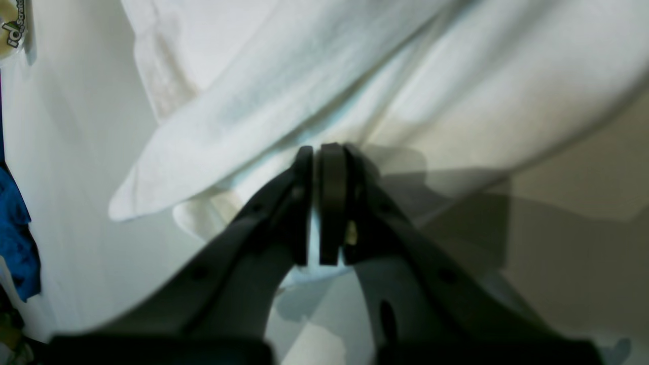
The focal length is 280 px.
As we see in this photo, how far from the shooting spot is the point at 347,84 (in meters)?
0.11

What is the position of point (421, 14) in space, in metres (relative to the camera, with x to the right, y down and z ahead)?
(0.032, -0.060, 0.096)

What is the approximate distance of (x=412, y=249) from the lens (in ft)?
0.22

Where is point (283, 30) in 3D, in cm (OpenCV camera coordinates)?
(-1.9, -6.3, 11.1)

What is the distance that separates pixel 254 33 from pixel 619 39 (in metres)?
0.13

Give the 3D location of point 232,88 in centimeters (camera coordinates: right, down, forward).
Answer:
(-4.5, -4.5, 12.8)

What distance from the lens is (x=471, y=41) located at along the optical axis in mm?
92

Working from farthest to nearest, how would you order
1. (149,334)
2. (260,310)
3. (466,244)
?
(466,244) > (260,310) > (149,334)

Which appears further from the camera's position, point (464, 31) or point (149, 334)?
point (464, 31)

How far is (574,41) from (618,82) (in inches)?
0.70

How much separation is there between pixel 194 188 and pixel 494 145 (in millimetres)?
152

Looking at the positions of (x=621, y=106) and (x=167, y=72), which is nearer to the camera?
(x=621, y=106)

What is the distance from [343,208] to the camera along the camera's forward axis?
88 millimetres

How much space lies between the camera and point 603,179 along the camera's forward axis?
0.09m

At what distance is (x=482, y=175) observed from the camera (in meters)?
0.10

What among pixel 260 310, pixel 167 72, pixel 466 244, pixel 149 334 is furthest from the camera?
pixel 167 72

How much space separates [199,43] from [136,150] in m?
0.11

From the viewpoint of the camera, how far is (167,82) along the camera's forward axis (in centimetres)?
16.2

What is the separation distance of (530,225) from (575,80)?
50mm

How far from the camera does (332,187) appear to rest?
8.9 cm

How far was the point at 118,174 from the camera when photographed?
0.23 metres

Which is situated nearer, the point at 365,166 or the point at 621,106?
the point at 621,106

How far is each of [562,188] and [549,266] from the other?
0.100 ft
